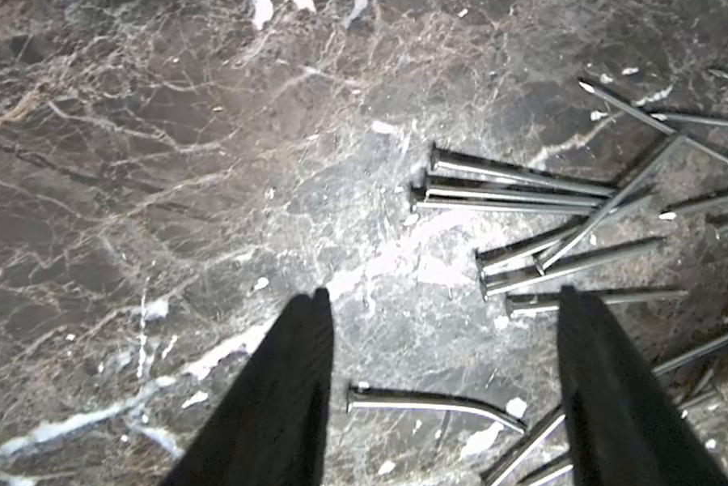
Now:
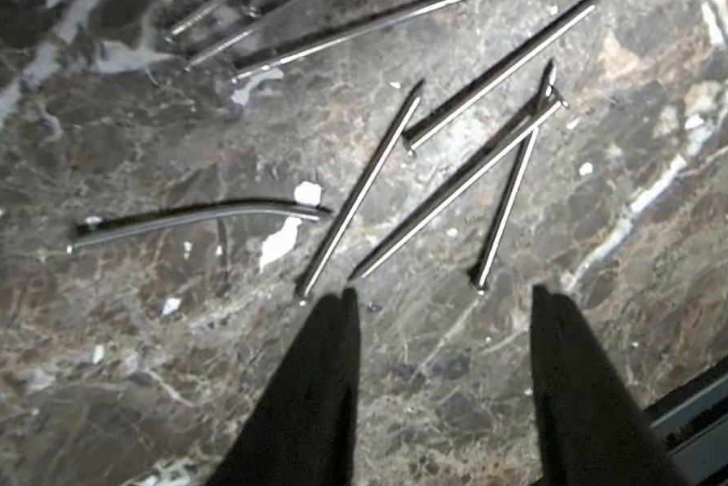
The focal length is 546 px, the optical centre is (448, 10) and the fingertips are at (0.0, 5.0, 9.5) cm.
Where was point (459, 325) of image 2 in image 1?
out of view
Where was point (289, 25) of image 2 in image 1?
[553, 281]
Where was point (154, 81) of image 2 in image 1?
[449, 295]
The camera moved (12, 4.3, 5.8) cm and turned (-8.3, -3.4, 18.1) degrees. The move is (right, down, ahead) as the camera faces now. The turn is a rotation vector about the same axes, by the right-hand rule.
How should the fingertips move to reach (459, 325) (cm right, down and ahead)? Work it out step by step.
In image 1: out of view, so can't triangulate
Estimated depth ≈ 18.5 cm
Right of the camera ≈ 0.4 cm
Down from the camera ≈ 10.0 cm
From the fingertips = (right, down, depth) − fingertips = (0.4, 10.0, 18.5) − (0.0, 5.0, 9.5) = (0.4, 5.0, 9.0) cm
Between the fingers? no
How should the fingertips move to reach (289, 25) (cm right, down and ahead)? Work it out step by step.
In image 1: (553, 281)
Lens distortion: small
Corrected for the turn = (553, 281) rotated by (8.3, 3.4, -18.1) degrees = (645, 145)
Shift in x = 645 − 289 = 356 px
Pixels from centre = 645 − 448 = 197 px
Depth = (focal length × move right − pixels from centre × move ahead) ÷ shift = (546 × 12 − 197 × 5.8) ÷ 356 = (6552 − 1142.6) ÷ 356 = 5409.4 ÷ 356 = 15.2 cm
Right of the camera = (x − centre x) × depth ÷ focal length = (289 − 448) × 15.2 ÷ 546 = -4.4 cm
Down from the camera = (y − centre y) × depth ÷ focal length = (25 − 10) × 15.2 ÷ 546 = 0.4 cm
From the fingertips = (right, down, depth) − fingertips = (-4.4, 0.4, 15.2) − (0.0, 5.0, 9.5) = (-4.4, -4.6, 5.7) cm
Between the fingers? no
